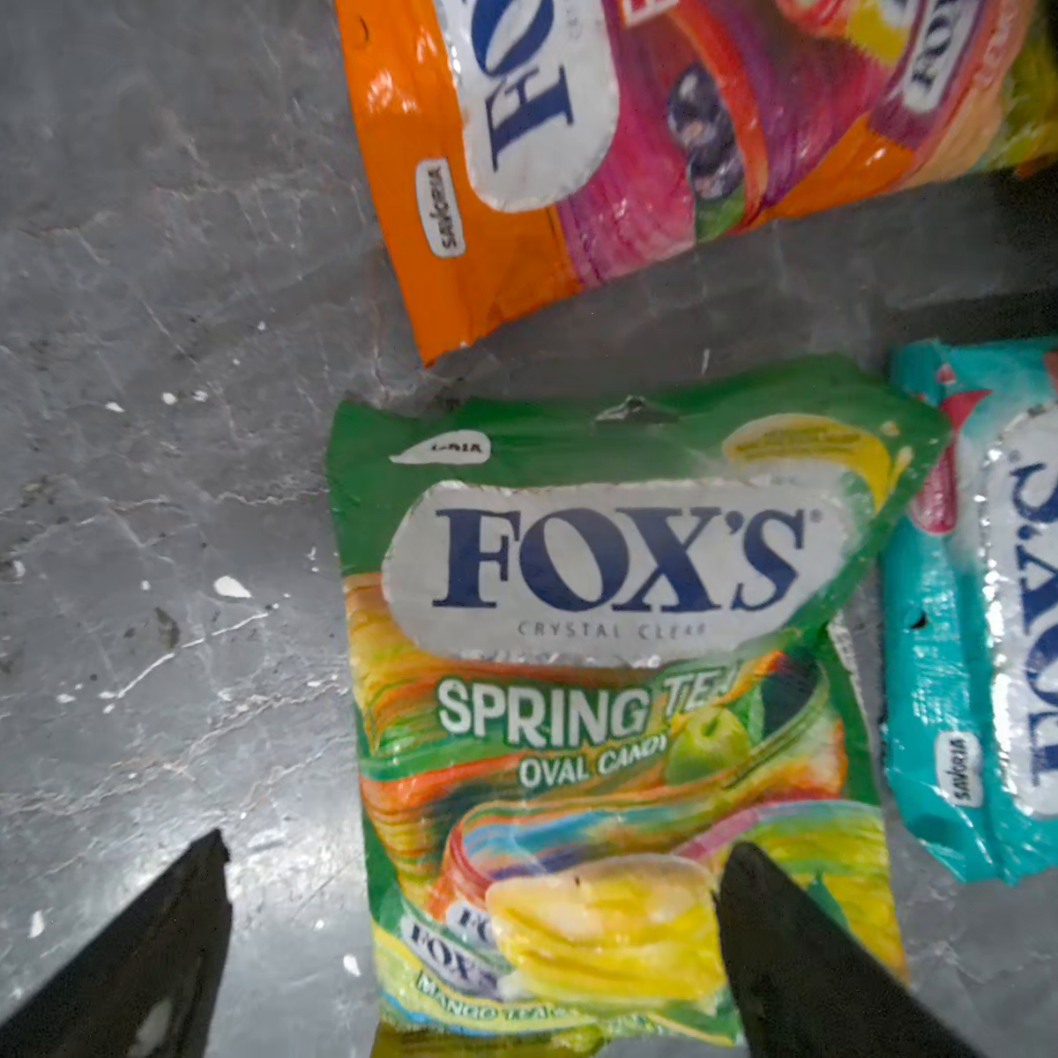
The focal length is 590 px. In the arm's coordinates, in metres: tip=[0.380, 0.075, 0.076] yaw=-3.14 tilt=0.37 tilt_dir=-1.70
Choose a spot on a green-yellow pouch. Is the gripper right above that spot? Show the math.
Green-yellow pouch: at (614, 685)
Spot straight below the gripper: (465, 779)
Gap right in the image ≈ 0.029 m
Gap up in the image ≈ 0.019 m
Image right, in the arm's axes = (cos(yaw), sin(yaw)) = (cos(-3.14), sin(-3.14)) = (-1.000, -0.002)
Image up, in the arm's axes = (-sin(yaw), cos(yaw)) = (0.002, -1.000)
Move = gap right × image right + gap up × image up = 0.029 × (-1.000, -0.002) + 0.019 × (0.002, -1.000) = (-0.029, -0.019) m
Target = tip + move = (0.380, 0.075) + (-0.029, -0.019) = (0.351, 0.056) m
Length of the move = √((-0.029)² + (-0.019)²) = 0.035 m
Lined up (within 0.02 m)? 0.035 ≥ 0.02, so no
